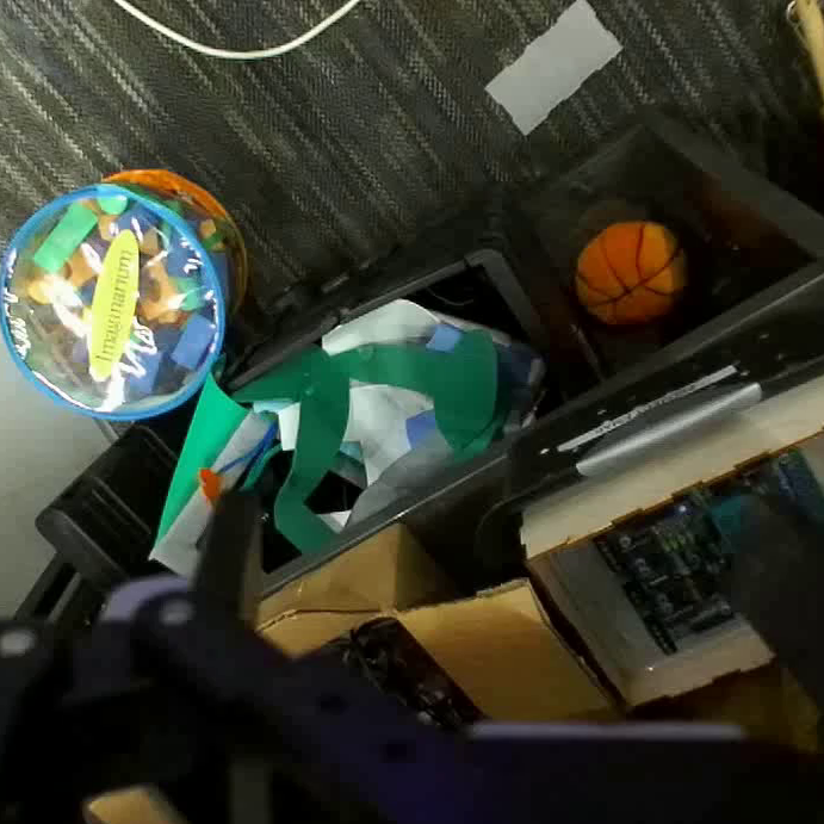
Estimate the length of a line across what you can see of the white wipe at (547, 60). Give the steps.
Actual size ~ 9.6 cm
Edge pixels: (531, 42), (575, 91)
Size in pixels = sqrt((575 - 531)**2 + (91 - 42)**2) = 66 px
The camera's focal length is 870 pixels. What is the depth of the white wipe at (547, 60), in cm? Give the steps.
Distance from the camera = focal length * actual size / size in pixels = 870 * 9.6 / 66 = 126.5 cm
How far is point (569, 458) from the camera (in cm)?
56.7
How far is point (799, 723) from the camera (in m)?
0.548
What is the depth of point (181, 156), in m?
1.413
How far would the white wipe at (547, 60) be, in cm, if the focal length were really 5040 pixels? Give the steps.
Distance from the camera = focal length * actual size / size in pixels = 5040 * 9.6 / 66 = 733.1 cm
